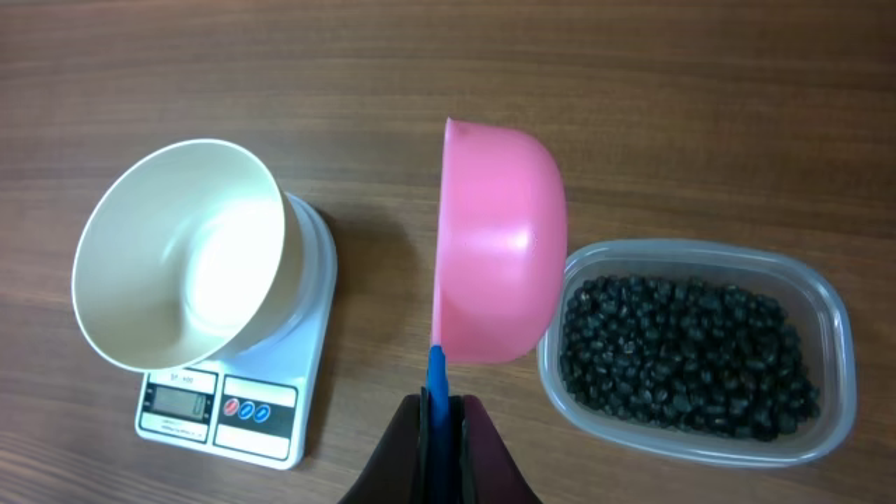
Prompt: Does the bowl at column 676, row 259 appear somewhere other than right of the photo's centre? Format: JSON
Response: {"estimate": "no"}

Prompt: In a right-to-left scan of the image, is the scale at column 226, row 408 met after or before the midpoint? Format: JSON
Response: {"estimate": "after"}

